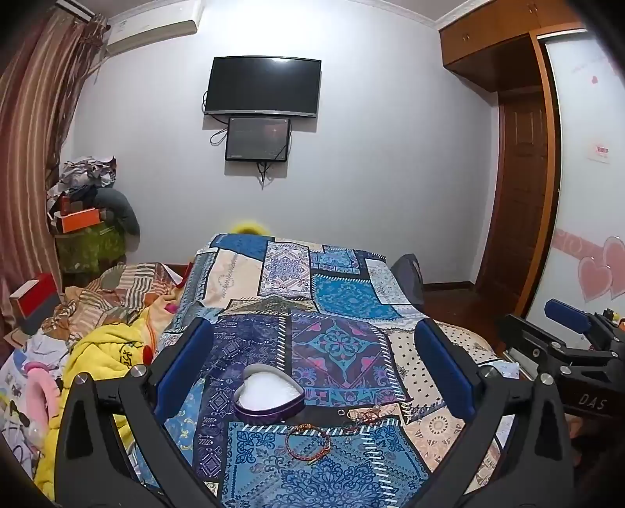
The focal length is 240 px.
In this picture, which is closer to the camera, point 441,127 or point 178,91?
point 178,91

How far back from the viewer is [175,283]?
94.6 cm

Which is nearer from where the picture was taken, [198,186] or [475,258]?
[198,186]

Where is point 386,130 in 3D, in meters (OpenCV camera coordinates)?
(0.524, -0.871, 1.519)

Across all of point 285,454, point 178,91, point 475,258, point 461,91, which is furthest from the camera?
point 475,258

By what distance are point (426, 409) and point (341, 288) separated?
551 mm

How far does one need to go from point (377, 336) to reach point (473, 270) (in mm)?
2186

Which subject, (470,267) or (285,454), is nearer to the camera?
(285,454)

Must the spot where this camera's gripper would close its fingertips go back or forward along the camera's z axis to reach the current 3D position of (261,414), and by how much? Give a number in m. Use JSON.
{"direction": "forward", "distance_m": 0.124}

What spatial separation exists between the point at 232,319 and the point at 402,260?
1.575 meters

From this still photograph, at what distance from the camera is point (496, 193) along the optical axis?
1.727 m

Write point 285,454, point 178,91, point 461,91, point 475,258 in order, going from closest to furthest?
1. point 285,454
2. point 178,91
3. point 461,91
4. point 475,258

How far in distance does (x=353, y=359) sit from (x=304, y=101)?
4.868 feet

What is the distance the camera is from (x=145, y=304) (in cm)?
77.6

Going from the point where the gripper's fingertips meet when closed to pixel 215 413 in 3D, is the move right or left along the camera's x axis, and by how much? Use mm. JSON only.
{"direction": "left", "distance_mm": 139}

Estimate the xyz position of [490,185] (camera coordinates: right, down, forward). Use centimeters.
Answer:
(169.9, -64.0, 178.0)

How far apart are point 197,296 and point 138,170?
1.362m

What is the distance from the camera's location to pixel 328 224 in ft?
5.525

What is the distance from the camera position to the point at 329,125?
1456mm

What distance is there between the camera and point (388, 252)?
1832 mm

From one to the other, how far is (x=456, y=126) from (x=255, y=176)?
169.9cm

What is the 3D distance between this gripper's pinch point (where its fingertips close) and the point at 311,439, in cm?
23.7

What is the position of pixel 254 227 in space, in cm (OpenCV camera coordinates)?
(-40.7, -16.8, 160.5)

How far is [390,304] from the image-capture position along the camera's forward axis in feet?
2.528

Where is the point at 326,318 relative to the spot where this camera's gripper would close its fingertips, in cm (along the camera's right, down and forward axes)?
(2.8, 11.2, 38.8)

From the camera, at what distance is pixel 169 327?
0.467 m

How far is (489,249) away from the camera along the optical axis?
6.022ft
